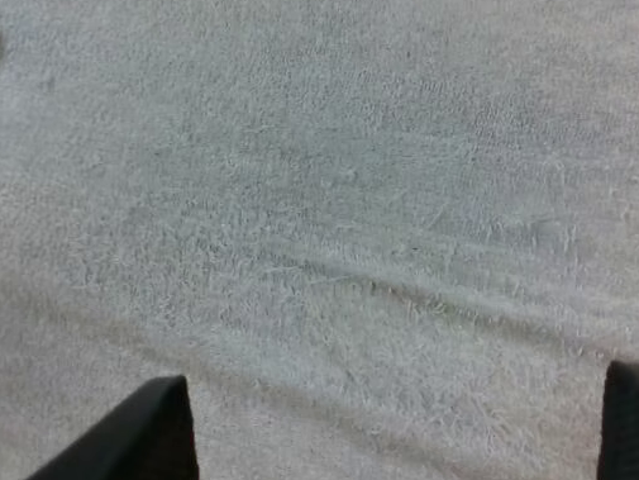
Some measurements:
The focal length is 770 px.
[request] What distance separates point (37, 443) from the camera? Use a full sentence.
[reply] Looking through the camera, point (37, 443) is about 418 mm away.
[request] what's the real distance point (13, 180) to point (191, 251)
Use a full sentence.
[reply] Point (13, 180) and point (191, 251) sit about 138 mm from each other.
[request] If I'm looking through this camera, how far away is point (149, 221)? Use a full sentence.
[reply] The estimated depth of point (149, 221) from the camera is 443 mm.
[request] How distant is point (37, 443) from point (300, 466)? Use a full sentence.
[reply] Point (37, 443) lies at a distance from point (300, 466) of about 150 mm.
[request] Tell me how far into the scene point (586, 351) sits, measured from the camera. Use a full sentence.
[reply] The image puts point (586, 351) at a depth of 341 mm.
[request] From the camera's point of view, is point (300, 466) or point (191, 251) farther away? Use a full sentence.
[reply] Between point (191, 251) and point (300, 466), the object deeper in the scene is point (191, 251).
